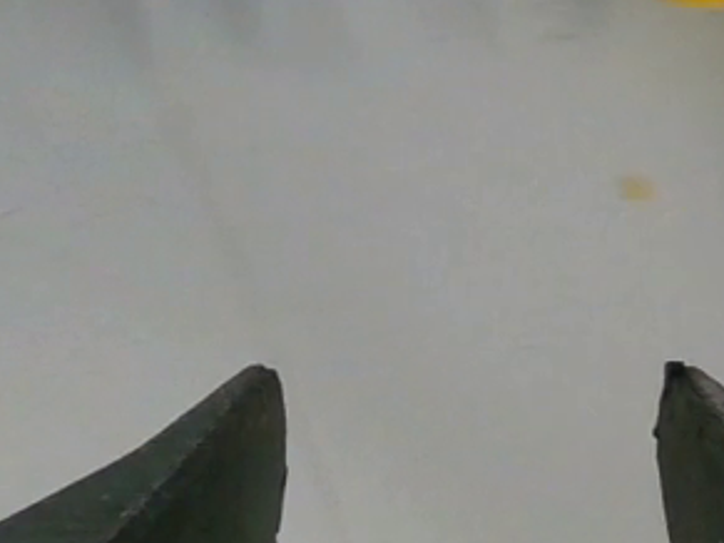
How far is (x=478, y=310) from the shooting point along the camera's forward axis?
19.6 centimetres

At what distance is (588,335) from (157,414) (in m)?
0.082

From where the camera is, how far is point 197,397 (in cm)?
20.5

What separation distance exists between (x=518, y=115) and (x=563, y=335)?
0.042 meters

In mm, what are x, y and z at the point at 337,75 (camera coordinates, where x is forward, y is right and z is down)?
(183, -4, -33)

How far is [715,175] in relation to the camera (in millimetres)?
185

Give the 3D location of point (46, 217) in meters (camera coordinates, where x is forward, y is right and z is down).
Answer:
(0.194, -0.054, -0.009)

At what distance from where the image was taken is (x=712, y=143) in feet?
0.601

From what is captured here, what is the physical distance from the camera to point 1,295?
20.0 cm

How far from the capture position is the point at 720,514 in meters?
0.109

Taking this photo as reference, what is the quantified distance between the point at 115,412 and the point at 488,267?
0.075 m

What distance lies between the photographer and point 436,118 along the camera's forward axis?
0.184 metres

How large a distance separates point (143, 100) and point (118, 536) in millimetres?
110

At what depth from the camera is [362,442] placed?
207 mm

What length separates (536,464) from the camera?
20.7 cm

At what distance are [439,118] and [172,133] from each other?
0.150 ft

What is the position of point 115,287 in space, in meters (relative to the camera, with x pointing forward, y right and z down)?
(0.198, -0.043, 0.003)
